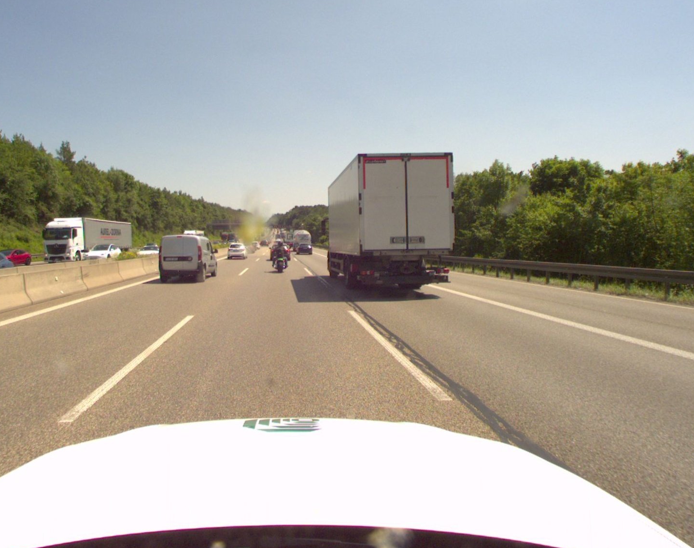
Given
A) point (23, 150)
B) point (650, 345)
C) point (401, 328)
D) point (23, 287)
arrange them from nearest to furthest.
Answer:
point (650, 345) → point (401, 328) → point (23, 287) → point (23, 150)

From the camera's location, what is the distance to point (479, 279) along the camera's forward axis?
2008 centimetres

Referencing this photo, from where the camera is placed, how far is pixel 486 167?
39098 millimetres

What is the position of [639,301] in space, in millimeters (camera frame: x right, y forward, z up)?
(6919, 12723, -601)

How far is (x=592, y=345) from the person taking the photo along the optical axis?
725 cm

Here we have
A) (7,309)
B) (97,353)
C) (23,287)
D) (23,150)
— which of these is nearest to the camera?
(97,353)

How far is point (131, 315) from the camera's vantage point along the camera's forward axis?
972cm

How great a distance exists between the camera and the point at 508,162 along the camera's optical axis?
38.6 meters

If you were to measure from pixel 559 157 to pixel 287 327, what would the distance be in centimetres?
4309

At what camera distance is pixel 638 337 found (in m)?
8.04

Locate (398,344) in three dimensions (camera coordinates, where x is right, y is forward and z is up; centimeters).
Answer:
(69, 719, -101)

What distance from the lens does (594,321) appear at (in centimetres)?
945

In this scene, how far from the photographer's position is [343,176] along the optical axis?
51.4 ft

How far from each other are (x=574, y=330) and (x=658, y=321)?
6.83ft

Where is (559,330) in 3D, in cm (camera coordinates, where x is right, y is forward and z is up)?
(339, 847, -89)

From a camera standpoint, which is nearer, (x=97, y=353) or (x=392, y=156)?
(x=97, y=353)

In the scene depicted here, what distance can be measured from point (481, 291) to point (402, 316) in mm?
5592

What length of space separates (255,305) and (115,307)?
134 inches

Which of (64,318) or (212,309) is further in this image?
(212,309)

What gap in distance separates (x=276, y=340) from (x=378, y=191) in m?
6.33

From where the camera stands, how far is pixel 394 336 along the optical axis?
774cm

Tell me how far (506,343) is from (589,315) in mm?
3656

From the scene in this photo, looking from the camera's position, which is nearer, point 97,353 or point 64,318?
point 97,353
